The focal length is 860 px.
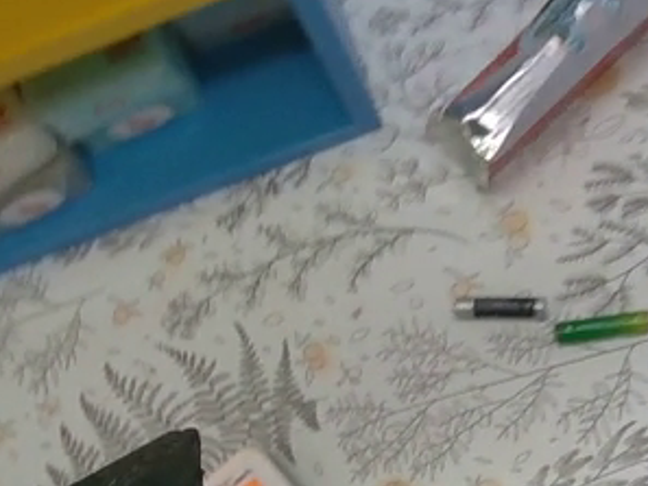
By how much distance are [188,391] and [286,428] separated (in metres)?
0.06

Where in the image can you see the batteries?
[603, 327]

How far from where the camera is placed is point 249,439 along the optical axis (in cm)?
41.7

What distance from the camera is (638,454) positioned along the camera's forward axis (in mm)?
362

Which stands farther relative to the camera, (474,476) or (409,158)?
(409,158)

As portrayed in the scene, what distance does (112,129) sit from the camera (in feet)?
1.50

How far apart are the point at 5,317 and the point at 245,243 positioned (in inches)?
5.37

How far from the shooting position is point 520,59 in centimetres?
39.5

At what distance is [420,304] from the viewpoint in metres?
0.42

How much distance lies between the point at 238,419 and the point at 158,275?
0.297ft

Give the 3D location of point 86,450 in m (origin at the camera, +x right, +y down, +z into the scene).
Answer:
(-0.118, 0.104, 0.439)

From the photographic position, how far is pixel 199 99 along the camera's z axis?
0.47 m

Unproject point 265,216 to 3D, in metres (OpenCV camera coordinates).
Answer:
(-0.029, -0.013, 0.456)

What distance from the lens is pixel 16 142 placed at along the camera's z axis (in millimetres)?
433

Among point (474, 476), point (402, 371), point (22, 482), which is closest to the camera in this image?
point (474, 476)

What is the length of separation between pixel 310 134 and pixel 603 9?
0.507ft

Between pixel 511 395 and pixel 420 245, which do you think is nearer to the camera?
pixel 511 395

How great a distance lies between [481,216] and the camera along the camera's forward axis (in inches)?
16.63
